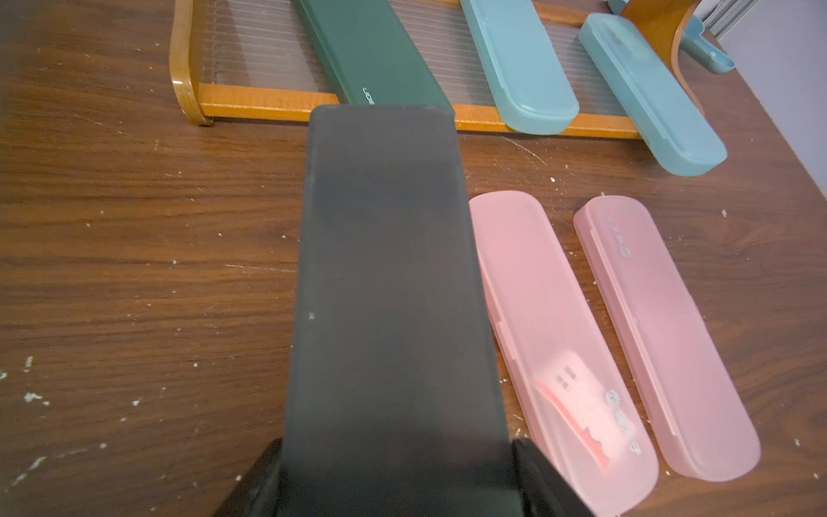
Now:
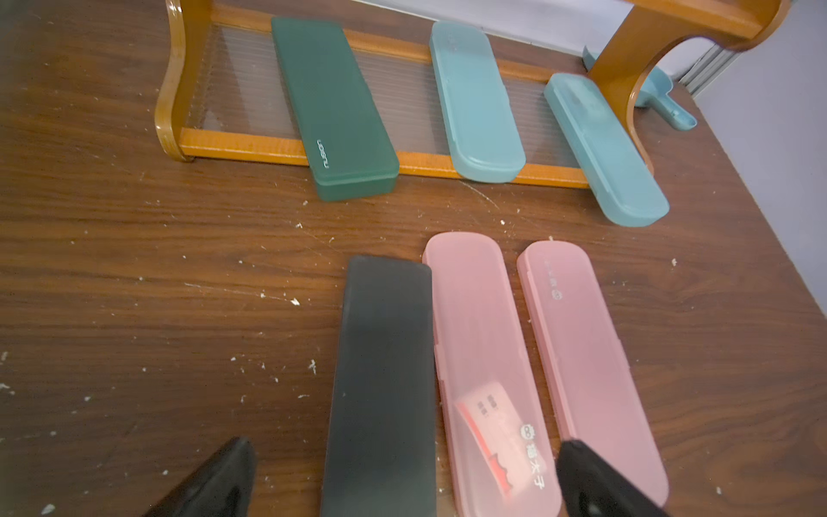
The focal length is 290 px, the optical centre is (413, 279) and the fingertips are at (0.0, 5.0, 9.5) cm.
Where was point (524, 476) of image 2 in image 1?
[619, 445]
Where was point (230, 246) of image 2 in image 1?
[269, 219]
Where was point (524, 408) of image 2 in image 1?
[604, 375]
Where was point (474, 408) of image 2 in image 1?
[553, 383]
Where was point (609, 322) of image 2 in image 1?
[679, 278]
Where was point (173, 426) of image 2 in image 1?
[238, 425]
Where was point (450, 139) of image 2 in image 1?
[496, 87]
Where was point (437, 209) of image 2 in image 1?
[484, 168]
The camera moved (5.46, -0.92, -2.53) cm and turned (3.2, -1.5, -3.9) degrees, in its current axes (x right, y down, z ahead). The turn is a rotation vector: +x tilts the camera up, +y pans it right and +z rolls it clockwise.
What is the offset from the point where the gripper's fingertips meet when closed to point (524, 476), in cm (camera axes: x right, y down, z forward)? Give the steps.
Same point in image 1: (619, 445)
Lens distortion: small
With the camera's turn undone = (619, 445) rotated by (-3.2, 1.5, 3.9) degrees = (625, 486)
Shift in x = 625 - 524 = 101 px
Pixels from centre = 625 - 413 = 212 px
Depth = (focal length * move right - pixels from centre * move ahead) / shift = (290 * 5.46 - 212 * (-2.53)) / 101 = (1583.4 - (-536.36)) / 101 = 2119.76 / 101 = 21.0 cm
Right of the camera ≈ 8.0 cm
Down from the camera ≈ 13.3 cm
From the fingertips = (right, down, depth) - fingertips = (8.0, 13.3, 21.0) - (0.0, 5.0, 9.5) = (8.0, 8.3, 11.5) cm
Is that point where the fingertips would close? no
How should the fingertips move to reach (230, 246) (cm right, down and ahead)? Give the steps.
Same point in image 1: (269, 219)
Lens distortion: small
With the camera's turn undone = (269, 219) rotated by (-3.2, 1.5, 3.9) degrees = (284, 227)
Shift in x = 284 - 230 = 54 px
Pixels from centre = 284 - 413 = -129 px
Depth = (focal length * move right - pixels from centre * move ahead) / shift = (290 * 5.46 - (-129) * (-2.53)) / 54 = (1583.4 - 326.37) / 54 = 1257.03 / 54 = 23.3 cm
Right of the camera = (x - centre x) * depth / focal length = (230 - 413) * 23.3 / 290 = -14.7 cm
Down from the camera = (y - centre y) * depth / focal length = (246 - 279) * 23.3 / 290 = -2.7 cm
From the fingertips = (right, down, depth) - fingertips = (-14.7, -2.7, 23.3) - (0.0, 5.0, 9.5) = (-14.7, -7.7, 13.8) cm
Is that point where the fingertips would close? no
